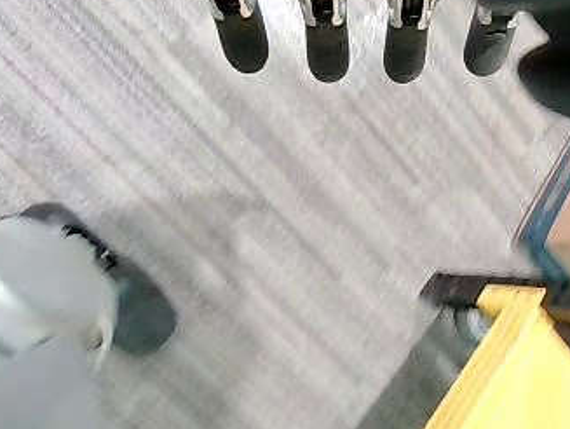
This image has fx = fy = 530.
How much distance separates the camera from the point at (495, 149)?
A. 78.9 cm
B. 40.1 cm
A.
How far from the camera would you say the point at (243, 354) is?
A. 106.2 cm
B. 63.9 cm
B.
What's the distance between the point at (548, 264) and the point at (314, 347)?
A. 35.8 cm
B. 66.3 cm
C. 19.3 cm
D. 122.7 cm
A.
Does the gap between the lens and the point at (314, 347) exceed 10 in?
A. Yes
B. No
A.
